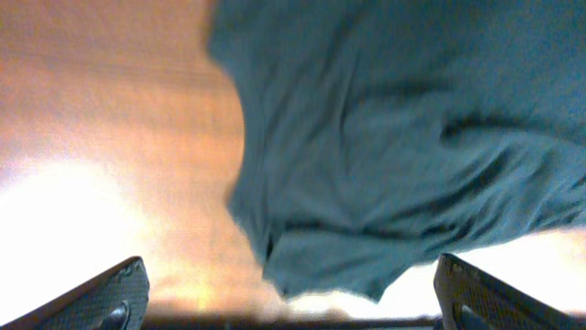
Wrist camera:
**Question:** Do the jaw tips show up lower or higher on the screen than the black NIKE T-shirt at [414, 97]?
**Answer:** lower

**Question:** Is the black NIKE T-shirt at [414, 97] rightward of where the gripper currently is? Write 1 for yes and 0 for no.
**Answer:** 1

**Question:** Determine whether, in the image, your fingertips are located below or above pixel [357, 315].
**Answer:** above

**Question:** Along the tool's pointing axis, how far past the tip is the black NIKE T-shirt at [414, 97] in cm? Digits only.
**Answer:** 30

